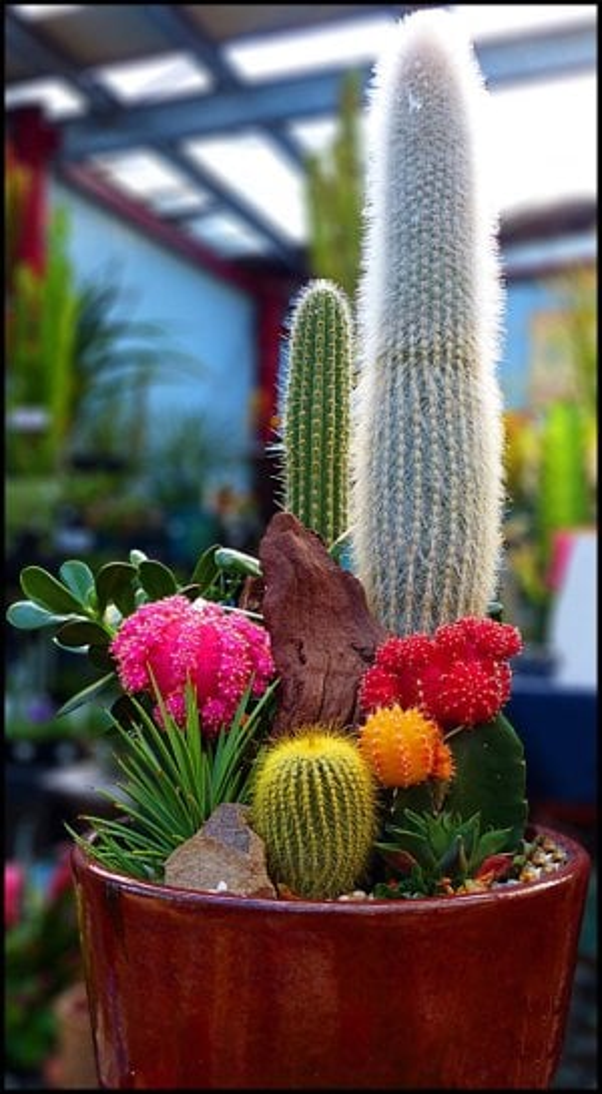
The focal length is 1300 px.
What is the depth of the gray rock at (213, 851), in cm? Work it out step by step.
Opposite edges: (164, 882), (272, 882)
Real size: about 4.7 cm
Apparent size = 272 - 164 = 108 px
Distance from the camera = focal length * real size / apparent size = 1300 * 4.7 / 108 = 56.6 cm
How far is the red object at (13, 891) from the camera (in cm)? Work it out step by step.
Opposite edges: (11, 862), (11, 926)
Real size: about 7.7 cm
Apparent size = 926 - 862 = 64 px
Distance from the camera = focal length * real size / apparent size = 1300 * 7.7 / 64 = 156.4 cm
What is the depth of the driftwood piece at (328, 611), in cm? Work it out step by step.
Opposite edges: (286, 513), (308, 728)
Real size: about 10.6 cm
Apparent size = sqrt((308 - 286)^2 + (728 - 513)^2) = 216 px
Distance from the camera = focal length * real size / apparent size = 1300 * 10.6 / 216 = 63.8 cm
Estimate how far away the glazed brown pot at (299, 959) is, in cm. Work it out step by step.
Opposite edges: (84, 959), (576, 959)
Real size: about 19.5 cm
Apparent size = 576 - 84 = 492 px
Distance from the camera = focal length * real size / apparent size = 1300 * 19.5 / 492 = 51.5 cm
